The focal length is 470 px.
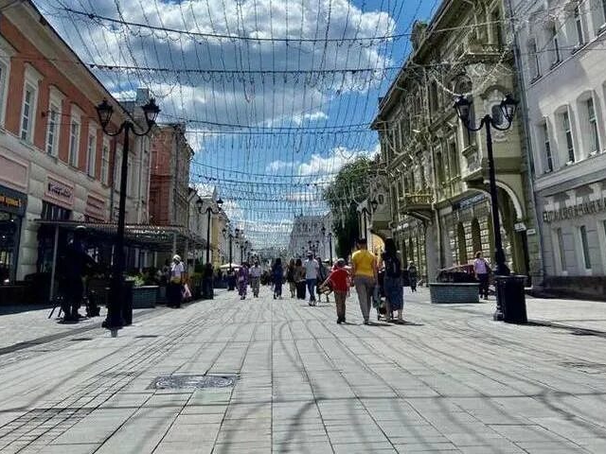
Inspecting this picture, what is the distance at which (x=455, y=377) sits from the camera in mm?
4983

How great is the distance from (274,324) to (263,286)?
1726 inches

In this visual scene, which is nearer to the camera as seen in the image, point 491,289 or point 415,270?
point 491,289

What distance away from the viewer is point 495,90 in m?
20.7

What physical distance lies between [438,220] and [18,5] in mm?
23824

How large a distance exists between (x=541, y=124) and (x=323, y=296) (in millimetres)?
12265

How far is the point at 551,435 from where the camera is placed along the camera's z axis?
3189 millimetres

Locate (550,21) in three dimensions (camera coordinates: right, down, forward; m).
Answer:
(9.52, -7.92, 18.15)

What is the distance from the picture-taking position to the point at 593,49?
16.1 m

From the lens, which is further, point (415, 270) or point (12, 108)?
point (415, 270)

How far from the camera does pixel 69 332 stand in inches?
368

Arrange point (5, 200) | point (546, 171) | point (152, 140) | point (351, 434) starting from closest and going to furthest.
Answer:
point (351, 434) < point (5, 200) < point (546, 171) < point (152, 140)

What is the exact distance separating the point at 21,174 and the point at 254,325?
11644 millimetres

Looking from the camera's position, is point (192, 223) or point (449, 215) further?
point (192, 223)

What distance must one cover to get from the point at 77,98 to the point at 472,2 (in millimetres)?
19193

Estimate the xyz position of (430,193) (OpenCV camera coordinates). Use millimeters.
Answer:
(8128, -2145, 29969)

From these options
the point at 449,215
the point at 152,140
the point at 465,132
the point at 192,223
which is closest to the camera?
the point at 465,132

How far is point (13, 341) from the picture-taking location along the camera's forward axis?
7916 mm

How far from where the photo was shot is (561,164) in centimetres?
1824

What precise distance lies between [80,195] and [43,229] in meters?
4.26

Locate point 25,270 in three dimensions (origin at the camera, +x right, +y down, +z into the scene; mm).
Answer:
(-10284, 1596, 17059)

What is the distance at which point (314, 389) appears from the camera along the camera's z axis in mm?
4562

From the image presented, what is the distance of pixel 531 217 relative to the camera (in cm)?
1995
